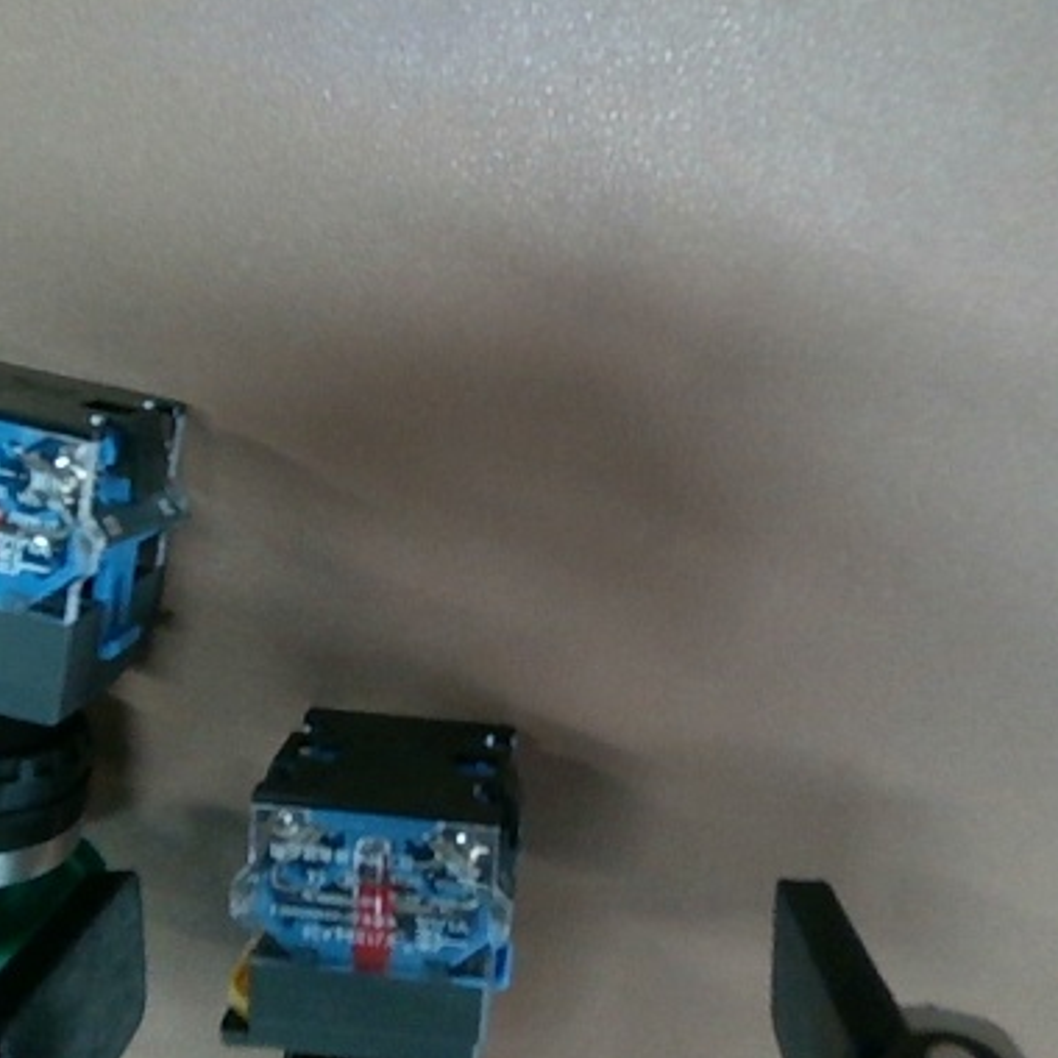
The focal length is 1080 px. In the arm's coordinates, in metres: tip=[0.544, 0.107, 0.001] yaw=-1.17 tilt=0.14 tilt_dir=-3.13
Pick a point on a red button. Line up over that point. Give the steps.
Red button: pixel (371, 886)
Where the gripper would land: (467, 906)
Gap right in the image ~ -0.009 m
Gap up in the image ~ 0.018 m
Image right, in the arm's axes = (cos(yaw), sin(yaw)) = (cos(-1.17), sin(-1.17)) = (0.390, -0.921)
Image up, in the arm's axes = (-sin(yaw), cos(yaw)) = (0.921, 0.390)
Move = gap right * image right + gap up * image up = -0.009 * (0.390, -0.921) + 0.018 * (0.921, 0.390) = (0.013, 0.015) m
Goal = tip + move = (0.544, 0.107) + (0.013, 0.015) = (0.557, 0.122) m
Length of the move = sqrt(0.013**2 + 0.015**2) = 0.01985 m
Lined up before moving (within 0.02 m)? 0.01985 < 0.02, so yes
